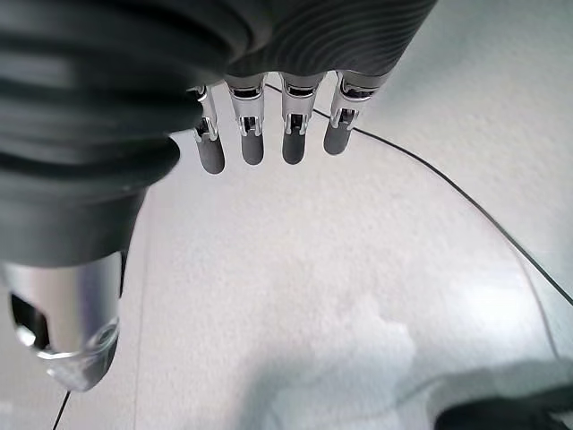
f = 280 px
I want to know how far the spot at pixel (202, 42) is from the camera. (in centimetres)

about 4.3 centimeters

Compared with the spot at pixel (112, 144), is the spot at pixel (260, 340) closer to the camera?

no

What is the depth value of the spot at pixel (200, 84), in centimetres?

about 4.9 centimeters

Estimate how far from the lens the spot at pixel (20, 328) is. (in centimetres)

about 6.3 centimeters

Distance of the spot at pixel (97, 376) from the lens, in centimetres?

about 8.1 centimeters

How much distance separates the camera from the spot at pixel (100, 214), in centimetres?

about 5.0 centimeters

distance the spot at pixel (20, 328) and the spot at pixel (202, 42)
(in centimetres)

about 7.0 centimeters

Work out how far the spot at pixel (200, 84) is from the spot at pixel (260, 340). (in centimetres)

about 53.9 centimeters

